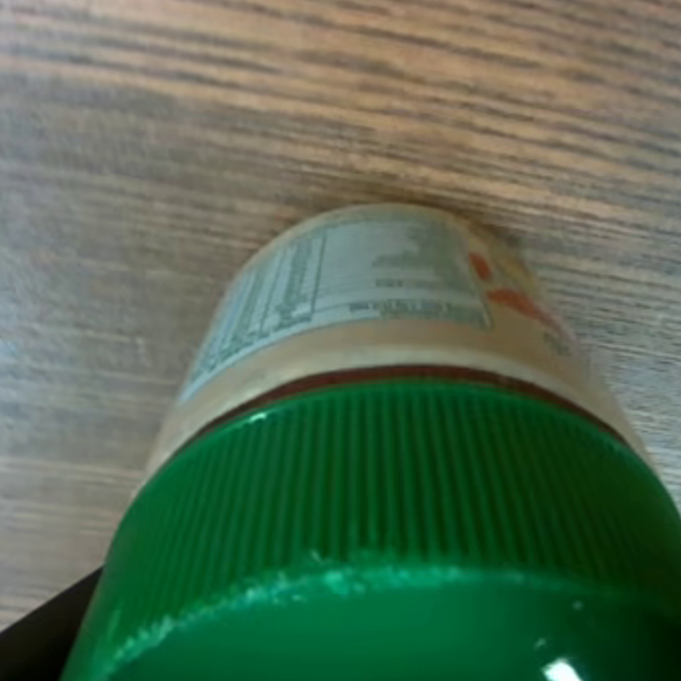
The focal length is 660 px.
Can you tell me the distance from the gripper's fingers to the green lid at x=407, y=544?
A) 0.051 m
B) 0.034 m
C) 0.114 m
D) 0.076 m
A) 0.051 m
